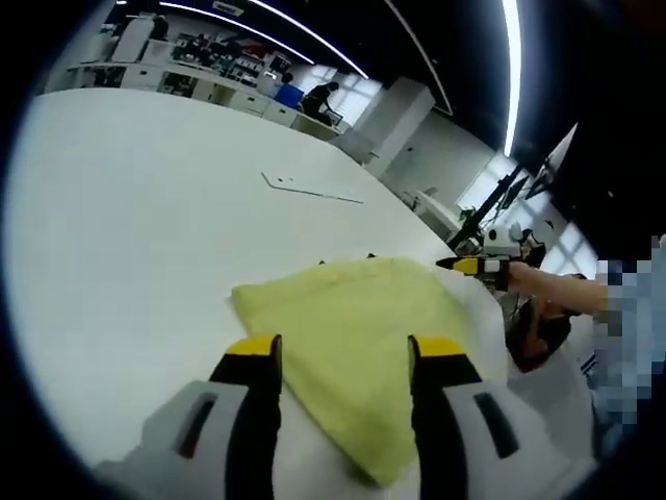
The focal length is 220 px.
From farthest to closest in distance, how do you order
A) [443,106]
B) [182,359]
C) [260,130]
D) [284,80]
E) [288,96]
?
[443,106]
[284,80]
[288,96]
[260,130]
[182,359]

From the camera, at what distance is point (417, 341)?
0.096 m

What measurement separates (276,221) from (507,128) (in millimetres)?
3976

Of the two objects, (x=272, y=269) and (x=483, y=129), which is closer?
(x=272, y=269)

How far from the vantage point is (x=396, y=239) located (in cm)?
53.0

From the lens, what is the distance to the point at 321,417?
4.75 inches

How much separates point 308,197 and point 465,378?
1.304ft

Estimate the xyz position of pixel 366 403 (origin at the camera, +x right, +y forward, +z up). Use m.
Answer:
(0.020, 0.150, -0.135)

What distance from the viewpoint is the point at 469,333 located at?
36.0cm

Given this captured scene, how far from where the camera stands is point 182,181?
9.14 inches

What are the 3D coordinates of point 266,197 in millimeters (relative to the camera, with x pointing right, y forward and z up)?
(-120, 328, 75)

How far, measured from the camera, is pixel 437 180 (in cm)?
445.5

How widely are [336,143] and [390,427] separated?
306.5cm

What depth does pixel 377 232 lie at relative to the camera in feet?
1.579

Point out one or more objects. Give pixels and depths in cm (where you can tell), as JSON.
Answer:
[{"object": "white table", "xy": [135, 229]}, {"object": "yellow garment", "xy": [354, 333], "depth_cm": 20.9}]

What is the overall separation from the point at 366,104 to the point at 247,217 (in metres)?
5.490

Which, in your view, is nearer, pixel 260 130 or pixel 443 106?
pixel 260 130

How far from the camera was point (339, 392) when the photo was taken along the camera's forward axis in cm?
14.8
